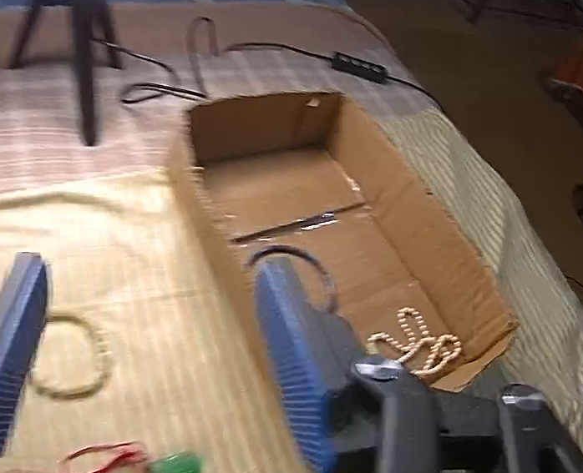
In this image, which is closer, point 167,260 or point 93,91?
point 167,260

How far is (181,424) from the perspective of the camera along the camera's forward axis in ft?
0.958

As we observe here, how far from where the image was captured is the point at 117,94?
442mm

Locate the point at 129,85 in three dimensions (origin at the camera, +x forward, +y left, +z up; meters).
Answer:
(0.456, 0.152, 0.143)

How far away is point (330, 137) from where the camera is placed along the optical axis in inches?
18.43

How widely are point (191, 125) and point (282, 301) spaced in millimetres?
300

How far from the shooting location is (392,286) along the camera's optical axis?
1.334 feet

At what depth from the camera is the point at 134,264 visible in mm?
343

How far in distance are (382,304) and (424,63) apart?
4.046ft

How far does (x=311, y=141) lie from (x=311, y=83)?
0.112 meters

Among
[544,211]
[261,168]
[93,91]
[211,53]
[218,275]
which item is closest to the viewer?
[218,275]

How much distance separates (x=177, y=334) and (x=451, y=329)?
0.213 m

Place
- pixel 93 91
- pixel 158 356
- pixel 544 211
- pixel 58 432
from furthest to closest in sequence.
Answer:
1. pixel 544 211
2. pixel 93 91
3. pixel 158 356
4. pixel 58 432

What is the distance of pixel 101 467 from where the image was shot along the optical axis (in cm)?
25.9

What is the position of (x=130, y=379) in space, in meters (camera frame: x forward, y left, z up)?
(0.296, 0.092, -0.090)

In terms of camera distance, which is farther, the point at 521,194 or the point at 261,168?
the point at 521,194

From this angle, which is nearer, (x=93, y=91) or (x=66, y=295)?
(x=66, y=295)

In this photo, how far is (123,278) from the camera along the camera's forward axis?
33.4cm

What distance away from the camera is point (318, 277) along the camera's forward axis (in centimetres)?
38.7

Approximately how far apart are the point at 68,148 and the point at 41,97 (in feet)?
0.223

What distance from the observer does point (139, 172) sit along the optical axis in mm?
390

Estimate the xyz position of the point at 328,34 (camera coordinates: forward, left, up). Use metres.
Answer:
(0.638, -0.057, 0.258)

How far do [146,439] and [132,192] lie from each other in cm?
18.7
